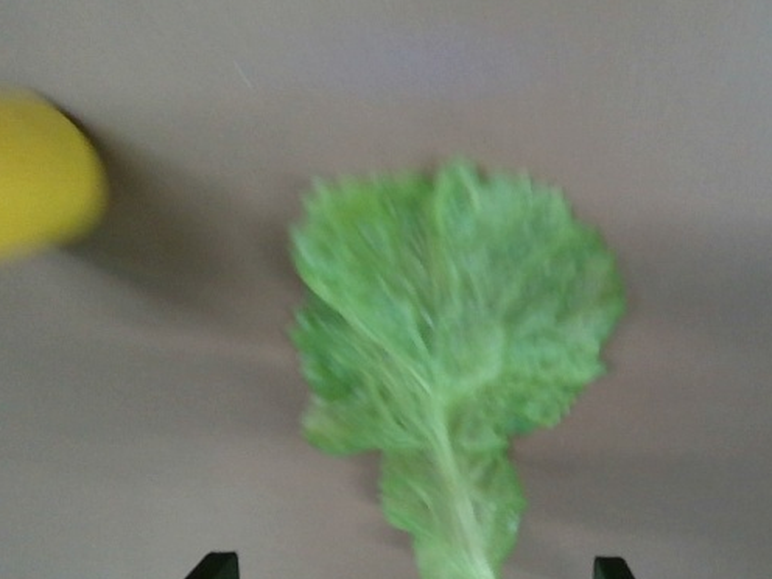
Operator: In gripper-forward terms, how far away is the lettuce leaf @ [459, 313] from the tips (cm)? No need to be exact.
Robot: Looks like 5 centimeters.
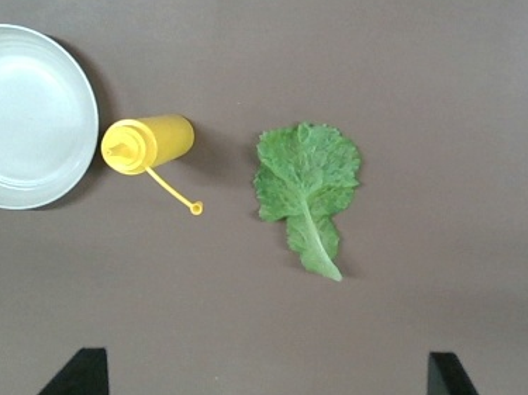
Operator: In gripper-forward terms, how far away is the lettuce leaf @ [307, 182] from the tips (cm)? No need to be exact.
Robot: Looks like 42 centimeters.
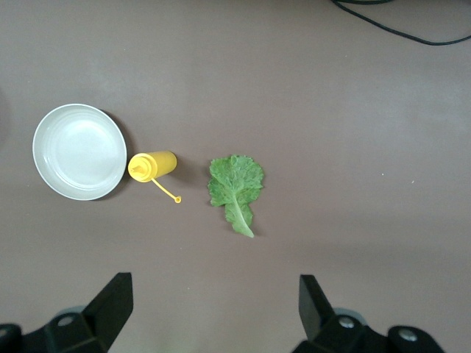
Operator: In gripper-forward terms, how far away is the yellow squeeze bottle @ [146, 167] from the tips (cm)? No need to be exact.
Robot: Looks like 31 centimeters.
